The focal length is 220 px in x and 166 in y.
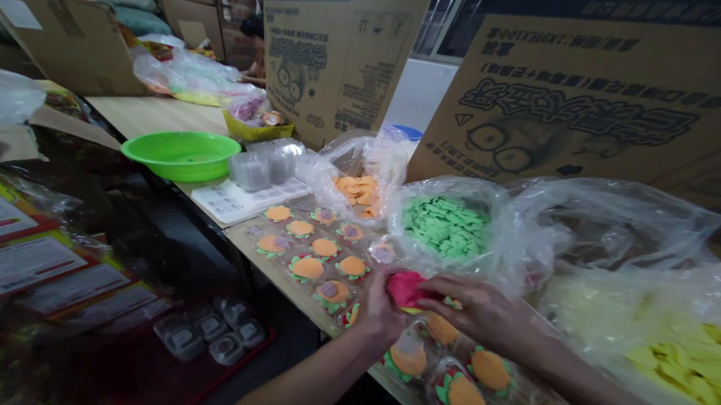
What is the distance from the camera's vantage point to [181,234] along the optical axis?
1.13 metres

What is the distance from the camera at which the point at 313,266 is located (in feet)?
1.34

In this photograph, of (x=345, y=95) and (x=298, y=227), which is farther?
(x=345, y=95)

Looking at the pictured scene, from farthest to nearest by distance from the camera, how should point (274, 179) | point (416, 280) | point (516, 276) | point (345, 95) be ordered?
point (345, 95) > point (274, 179) > point (516, 276) > point (416, 280)

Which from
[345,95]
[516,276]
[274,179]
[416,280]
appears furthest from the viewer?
[345,95]

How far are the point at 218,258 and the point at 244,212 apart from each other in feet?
2.48

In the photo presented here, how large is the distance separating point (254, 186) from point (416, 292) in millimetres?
502

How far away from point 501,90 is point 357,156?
14.13 inches

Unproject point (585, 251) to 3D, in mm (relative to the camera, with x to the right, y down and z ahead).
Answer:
(495, 148, 548)

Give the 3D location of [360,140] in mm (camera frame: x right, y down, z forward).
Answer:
(-7, -241, 667)

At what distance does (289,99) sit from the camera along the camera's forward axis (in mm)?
899

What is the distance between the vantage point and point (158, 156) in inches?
24.54

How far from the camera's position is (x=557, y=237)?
527 mm

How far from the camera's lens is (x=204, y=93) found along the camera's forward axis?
124.4cm

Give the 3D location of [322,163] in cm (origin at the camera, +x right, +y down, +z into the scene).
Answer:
(-12.5, -16.3, 69.4)

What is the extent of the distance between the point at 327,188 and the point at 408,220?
252mm

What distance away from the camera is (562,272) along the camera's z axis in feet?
1.78

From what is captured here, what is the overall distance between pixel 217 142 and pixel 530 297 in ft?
3.36

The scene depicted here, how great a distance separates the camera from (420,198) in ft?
2.28

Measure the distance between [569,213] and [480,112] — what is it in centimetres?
38.4

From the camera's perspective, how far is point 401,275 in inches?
12.46

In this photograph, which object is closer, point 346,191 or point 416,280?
point 416,280
